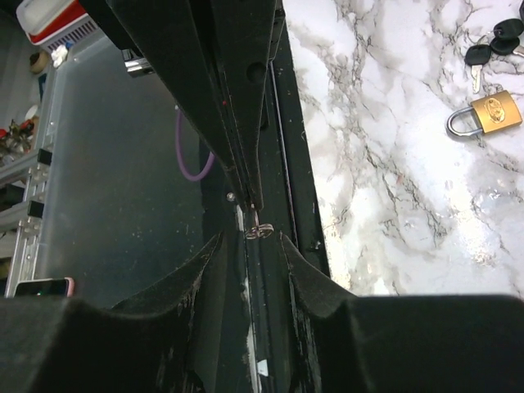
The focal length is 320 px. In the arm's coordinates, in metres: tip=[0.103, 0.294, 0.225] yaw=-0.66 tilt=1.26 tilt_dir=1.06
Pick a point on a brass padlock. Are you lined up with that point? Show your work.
Brass padlock: pixel (495, 110)
Where the gripper would land if lowered straight down: (349, 282)
Gap right in the picture ~ 0.157 m
Gap up in the picture ~ 0.146 m
Picture right, in the arm's axes = (cos(yaw), sin(yaw)) = (cos(-0.66), sin(-0.66)) = (0.790, -0.613)
Picture up, in the arm's axes = (-sin(yaw), cos(yaw)) = (0.613, 0.790)
Move = gap right * picture right + gap up * picture up = 0.157 * (0.790, -0.613) + 0.146 * (0.613, 0.790) = (0.214, 0.019) m
New position = tip + move = (0.103, 0.294) + (0.214, 0.019) = (0.317, 0.313) m
Length of the move = sqrt(0.214**2 + 0.019**2) = 0.215 m
Lined up (within 0.02 m)? 0.215 >= 0.02, so no
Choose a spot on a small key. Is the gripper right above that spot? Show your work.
Small key: pixel (479, 53)
Where the gripper would land if lowered straight down: (349, 282)
Gap right in the picture ~ 0.160 m
Gap up in the picture ~ 0.219 m
Picture right, in the arm's axes = (cos(yaw), sin(yaw)) = (cos(-0.66), sin(-0.66)) = (0.790, -0.613)
Picture up, in the arm's axes = (-sin(yaw), cos(yaw)) = (0.613, 0.790)
Move = gap right * picture right + gap up * picture up = 0.160 * (0.790, -0.613) + 0.219 * (0.613, 0.790) = (0.261, 0.075) m
New position = tip + move = (0.103, 0.294) + (0.261, 0.075) = (0.364, 0.369) m
Length of the move = sqrt(0.261**2 + 0.075**2) = 0.272 m
Lined up (within 0.02 m)? 0.272 >= 0.02, so no
